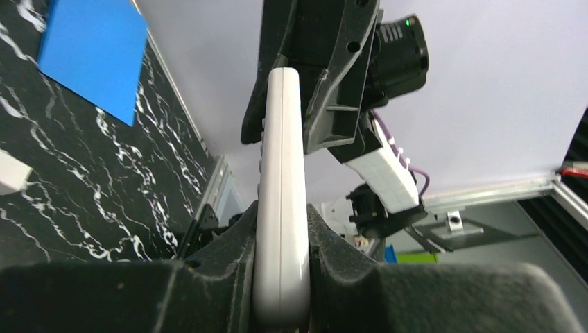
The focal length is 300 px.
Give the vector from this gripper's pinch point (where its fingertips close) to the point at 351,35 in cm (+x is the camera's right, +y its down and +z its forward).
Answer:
(4.2, -10.2, 3.8)

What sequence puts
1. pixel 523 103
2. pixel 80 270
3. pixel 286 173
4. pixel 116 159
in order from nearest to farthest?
pixel 80 270 → pixel 286 173 → pixel 116 159 → pixel 523 103

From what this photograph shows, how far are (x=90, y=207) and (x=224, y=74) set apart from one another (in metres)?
0.44

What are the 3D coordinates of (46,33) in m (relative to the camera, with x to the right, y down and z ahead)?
(-0.308, -0.173, 0.376)

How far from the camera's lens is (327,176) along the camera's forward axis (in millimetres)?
896

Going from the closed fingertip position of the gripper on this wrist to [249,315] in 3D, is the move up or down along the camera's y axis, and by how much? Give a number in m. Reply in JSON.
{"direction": "down", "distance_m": 0.023}

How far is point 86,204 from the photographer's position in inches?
15.29

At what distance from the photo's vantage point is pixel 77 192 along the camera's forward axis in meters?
0.38

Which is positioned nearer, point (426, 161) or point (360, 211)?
point (360, 211)

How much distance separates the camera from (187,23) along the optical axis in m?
0.65

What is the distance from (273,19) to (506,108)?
0.76 m

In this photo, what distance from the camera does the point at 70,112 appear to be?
39.1 cm

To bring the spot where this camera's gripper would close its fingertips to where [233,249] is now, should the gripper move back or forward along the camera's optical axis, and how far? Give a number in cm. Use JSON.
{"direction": "back", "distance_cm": 6.4}

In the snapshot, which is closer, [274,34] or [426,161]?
[274,34]

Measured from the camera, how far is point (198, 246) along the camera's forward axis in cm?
62.9

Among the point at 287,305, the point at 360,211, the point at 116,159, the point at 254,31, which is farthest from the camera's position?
the point at 254,31

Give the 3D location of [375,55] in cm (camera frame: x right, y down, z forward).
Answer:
(7.9, -10.4, 27.3)

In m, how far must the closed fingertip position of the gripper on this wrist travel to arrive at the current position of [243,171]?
0.77

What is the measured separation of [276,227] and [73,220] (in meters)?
0.38

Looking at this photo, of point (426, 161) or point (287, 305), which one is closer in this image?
point (287, 305)

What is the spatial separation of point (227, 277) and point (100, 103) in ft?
1.58

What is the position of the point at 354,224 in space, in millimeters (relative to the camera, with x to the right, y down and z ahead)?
(126, 104, 569)

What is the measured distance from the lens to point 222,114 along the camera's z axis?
780 millimetres

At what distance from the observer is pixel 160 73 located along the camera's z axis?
24.64 inches

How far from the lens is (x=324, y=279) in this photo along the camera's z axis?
7.1 cm

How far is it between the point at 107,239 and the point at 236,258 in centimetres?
41.5

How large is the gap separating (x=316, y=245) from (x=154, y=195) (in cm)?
50.6
